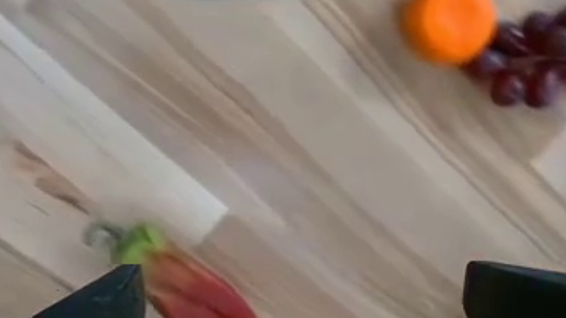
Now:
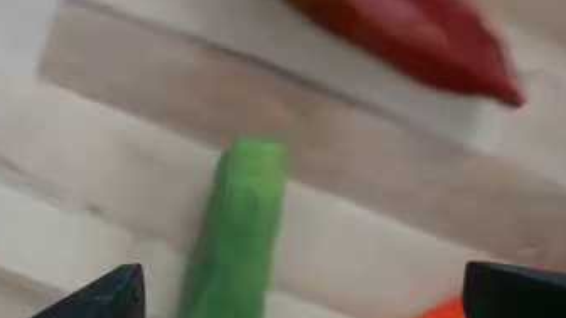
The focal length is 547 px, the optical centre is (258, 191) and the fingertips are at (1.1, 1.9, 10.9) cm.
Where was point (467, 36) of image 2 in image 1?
out of view
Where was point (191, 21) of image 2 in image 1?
[62, 269]
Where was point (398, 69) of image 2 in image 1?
out of view
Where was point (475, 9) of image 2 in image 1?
out of view
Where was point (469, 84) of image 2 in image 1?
out of view
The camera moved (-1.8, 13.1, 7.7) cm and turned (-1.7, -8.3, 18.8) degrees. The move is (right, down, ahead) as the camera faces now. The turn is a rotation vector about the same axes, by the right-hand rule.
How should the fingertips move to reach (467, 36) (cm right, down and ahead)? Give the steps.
Match in image 1: out of view, so can't triangulate
Depth ~ 21.5 cm
Right of the camera = (x - centre x) * depth / focal length = (467 - 258) * 21.5 / 547 = 8.2 cm
Down from the camera = (y - centre y) * depth / focal length = (36 - 191) * 21.5 / 547 = -6.1 cm
From the fingertips = (right, down, depth) - fingertips = (8.2, -6.1, 21.5) - (1.1, 1.9, 10.9) = (7.1, -8.0, 10.6) cm
Between the fingers? no
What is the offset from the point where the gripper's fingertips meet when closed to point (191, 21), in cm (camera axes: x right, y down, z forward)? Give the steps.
Match in image 1: (62, 269)
Lens distortion: small
Corrected for the turn = (62, 269) rotated by (1.7, 8.3, -18.8) degrees = (178, 294)
Parallax in y = 294 - 21 = 273 px
Pixels from centre = 294 - 191 = 103 px
Depth = (focal length * move down - pixels from centre * move ahead) / parallax = (547 * 13.1 - 103 * 7.7) / 273 = (7165.7 - 793.1) / 273 = 6372.6 / 273 = 23.3 cm
Right of the camera = (x - centre x) * depth / focal length = (191 - 258) * 23.3 / 547 = -2.9 cm
Down from the camera = (y - centre y) * depth / focal length = (21 - 191) * 23.3 / 547 = -7.2 cm
From the fingertips = (right, down, depth) - fingertips = (-2.9, -7.2, 23.3) - (1.1, 1.9, 10.9) = (-4.0, -9.1, 12.4) cm
Between the fingers? no
